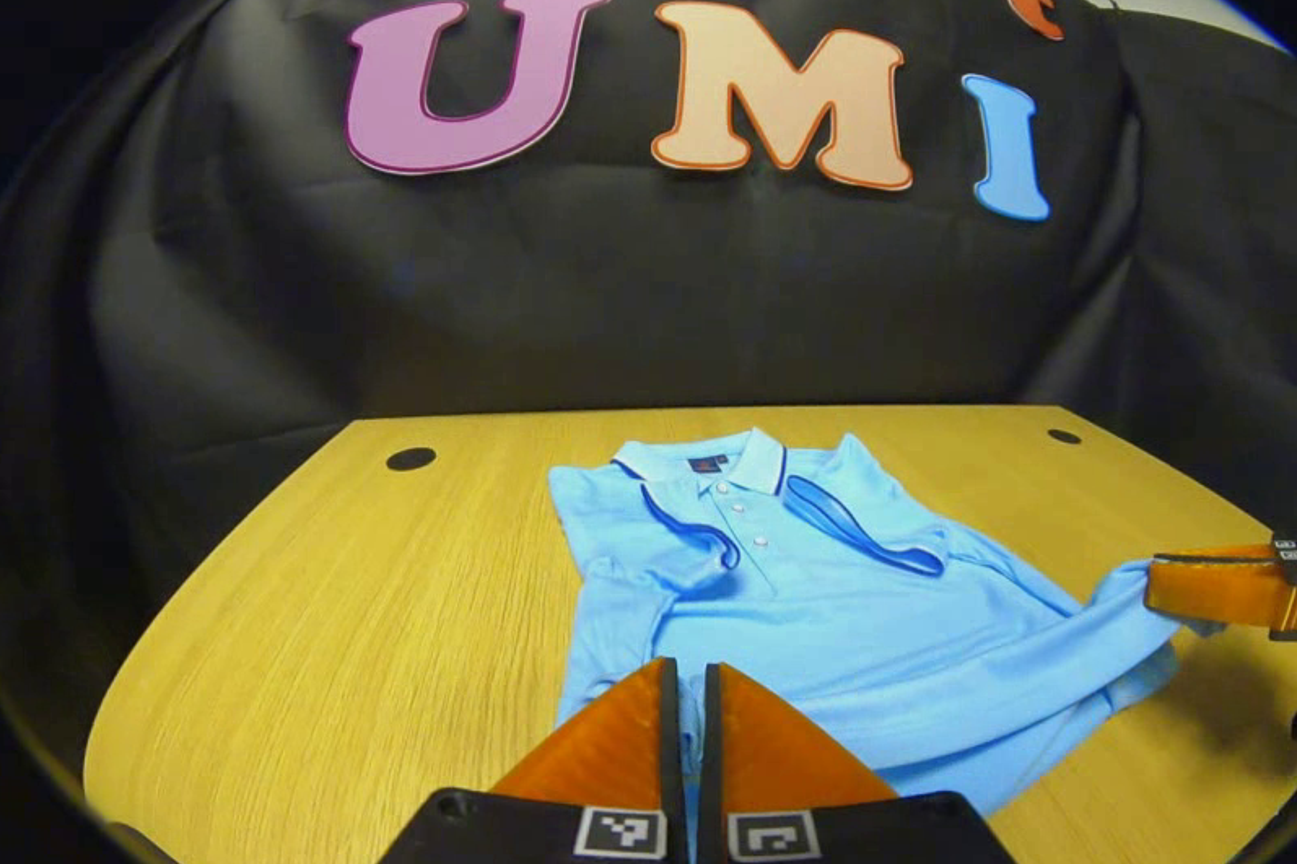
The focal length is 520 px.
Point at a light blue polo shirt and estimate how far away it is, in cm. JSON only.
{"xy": [770, 567], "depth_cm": 33.9}
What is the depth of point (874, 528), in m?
0.381
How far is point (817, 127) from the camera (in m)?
0.475
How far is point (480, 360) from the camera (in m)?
0.551
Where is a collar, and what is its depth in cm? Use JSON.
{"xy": [655, 461], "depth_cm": 46.4}
